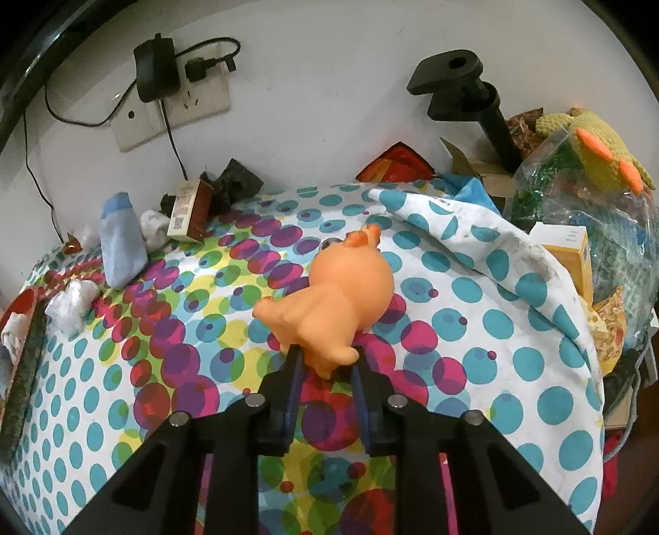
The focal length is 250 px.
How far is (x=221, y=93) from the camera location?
0.197 meters

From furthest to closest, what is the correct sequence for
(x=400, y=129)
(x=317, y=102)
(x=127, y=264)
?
(x=400, y=129), (x=317, y=102), (x=127, y=264)

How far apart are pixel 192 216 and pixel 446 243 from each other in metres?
0.225

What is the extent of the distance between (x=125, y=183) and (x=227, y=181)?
17.3 cm

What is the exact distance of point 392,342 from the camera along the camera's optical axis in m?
0.143

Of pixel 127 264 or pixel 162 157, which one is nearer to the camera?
pixel 127 264

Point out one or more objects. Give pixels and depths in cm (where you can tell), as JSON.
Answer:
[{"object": "orange rubber toy", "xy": [334, 301], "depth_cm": 11.4}, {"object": "black stand", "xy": [490, 107], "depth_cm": 14.9}, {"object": "yellow box", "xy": [571, 255]}, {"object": "blue sock", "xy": [122, 243], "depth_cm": 19.1}, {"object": "brown-and-white box", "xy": [190, 210], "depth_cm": 21.4}]

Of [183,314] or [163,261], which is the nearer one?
[183,314]

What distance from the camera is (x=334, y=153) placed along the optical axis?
0.264 m

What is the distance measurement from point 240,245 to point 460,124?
28.9 cm

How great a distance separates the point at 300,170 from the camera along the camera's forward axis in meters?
0.278

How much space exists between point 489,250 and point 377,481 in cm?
15.8

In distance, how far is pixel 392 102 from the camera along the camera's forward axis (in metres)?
0.218

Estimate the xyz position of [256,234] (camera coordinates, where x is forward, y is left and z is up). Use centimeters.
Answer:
(23.3, 6.6, 4.8)

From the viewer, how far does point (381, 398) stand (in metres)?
0.079

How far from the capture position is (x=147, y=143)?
225mm

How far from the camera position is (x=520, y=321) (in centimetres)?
13.5

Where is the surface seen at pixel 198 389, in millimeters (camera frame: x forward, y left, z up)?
(132, 78, -65)
